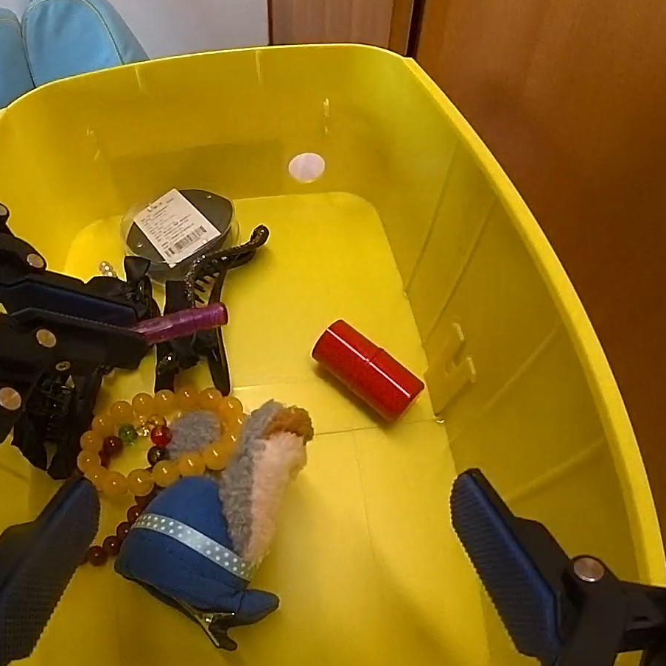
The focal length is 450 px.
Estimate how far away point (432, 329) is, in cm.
22.9
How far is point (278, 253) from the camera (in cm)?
28.2
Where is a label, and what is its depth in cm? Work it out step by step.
Position in the image: (172, 224)
Edges: (152, 244), (196, 208)
Span in the image = √((196 − 152)² + (244 − 208)²) = 57 px
True span ≈ 3.5 cm
Distance = focal length × true span / span in the image = 450 × 3.5 / 57 = 27.6 cm
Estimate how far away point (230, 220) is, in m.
0.265
